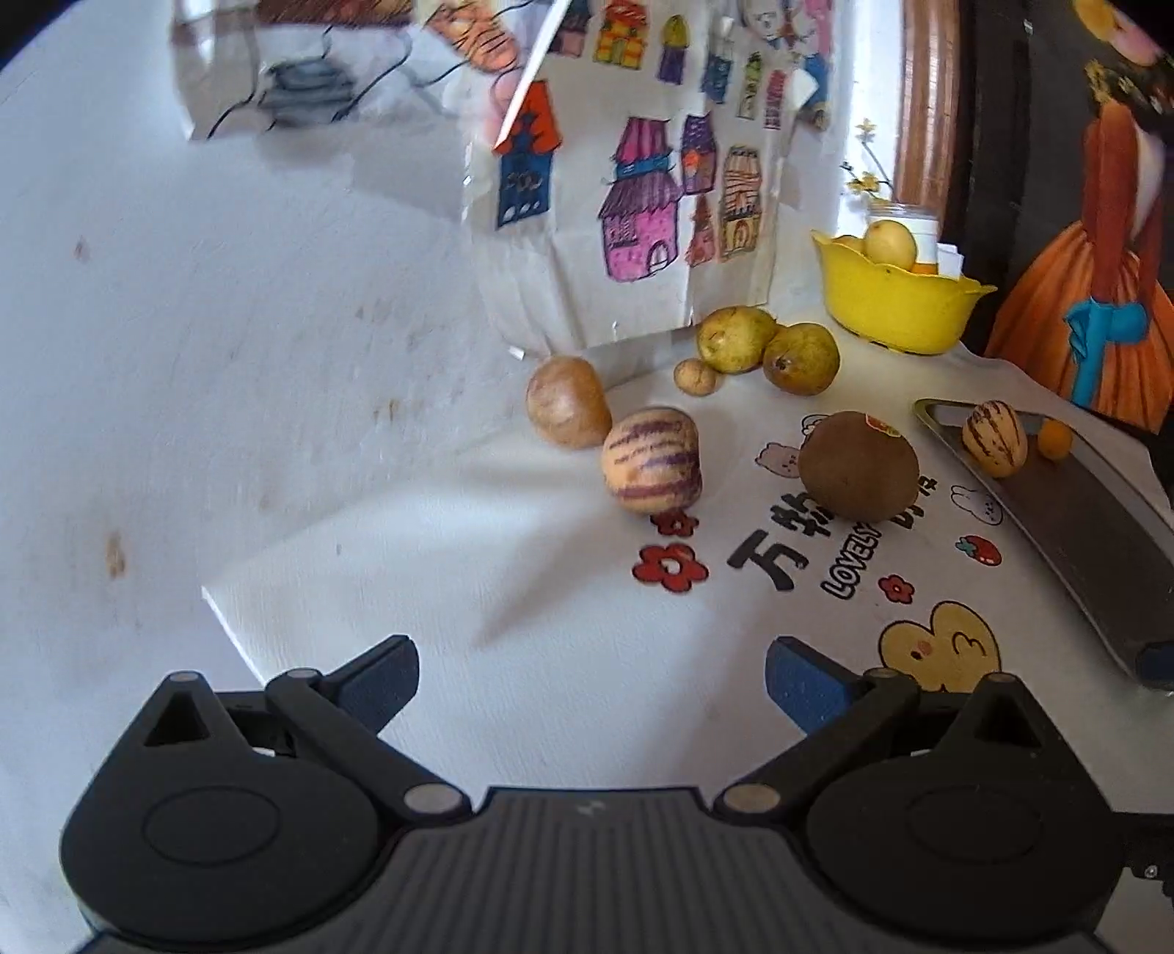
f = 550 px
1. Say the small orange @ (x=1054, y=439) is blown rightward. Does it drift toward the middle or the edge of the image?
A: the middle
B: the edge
B
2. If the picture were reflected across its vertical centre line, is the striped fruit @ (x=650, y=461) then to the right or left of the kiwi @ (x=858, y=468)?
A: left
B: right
B
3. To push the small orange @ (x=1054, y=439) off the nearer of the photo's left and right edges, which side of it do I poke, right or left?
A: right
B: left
B
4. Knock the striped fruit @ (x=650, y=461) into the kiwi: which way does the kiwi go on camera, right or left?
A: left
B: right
B
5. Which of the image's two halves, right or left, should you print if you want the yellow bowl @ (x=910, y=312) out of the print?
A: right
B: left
B
